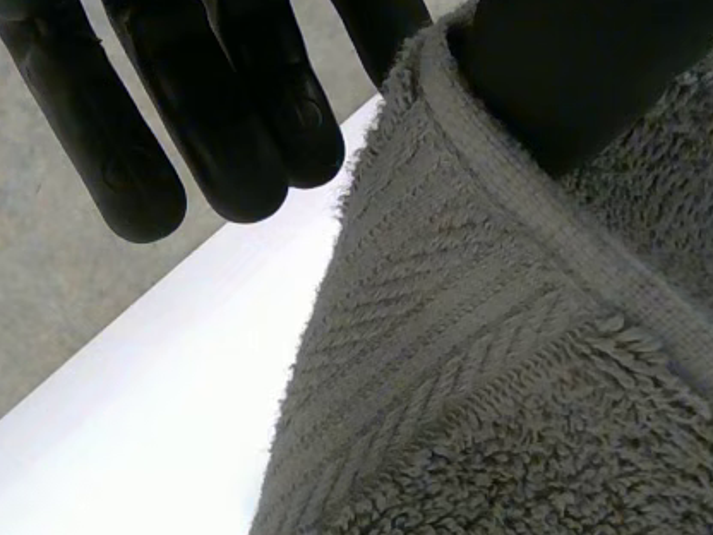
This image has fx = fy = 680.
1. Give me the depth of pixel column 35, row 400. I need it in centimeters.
Somewhere near 65.0 cm.
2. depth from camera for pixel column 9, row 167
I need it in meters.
It's 0.625 m away.
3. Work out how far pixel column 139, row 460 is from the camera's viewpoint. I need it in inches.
Depth: 17.3 in.
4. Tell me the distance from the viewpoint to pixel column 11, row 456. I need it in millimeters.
That's 572 mm.
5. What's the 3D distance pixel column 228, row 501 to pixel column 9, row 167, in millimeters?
About 439 mm, straight-line.
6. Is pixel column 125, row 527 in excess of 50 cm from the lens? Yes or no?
no
